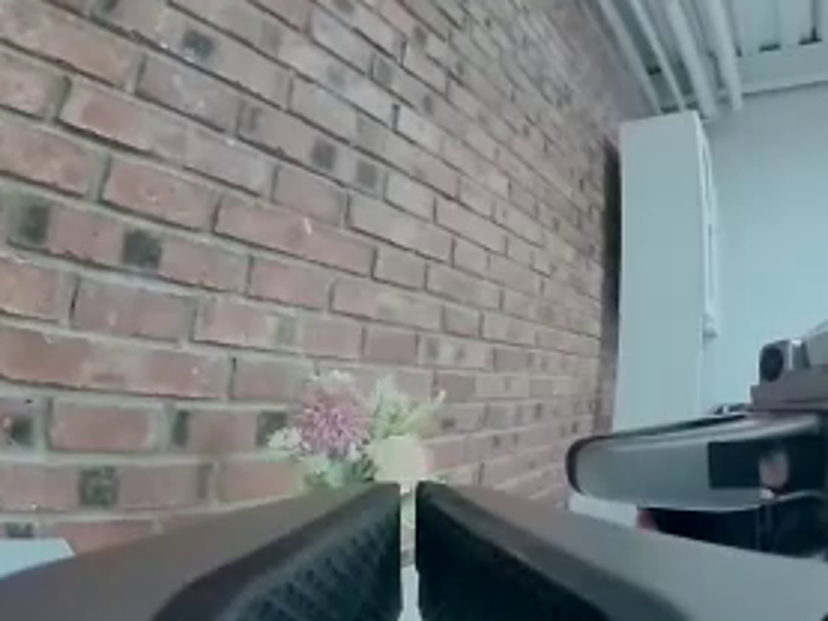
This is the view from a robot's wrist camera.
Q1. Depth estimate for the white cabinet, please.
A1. 1.279 metres

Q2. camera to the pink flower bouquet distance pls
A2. 0.336 metres

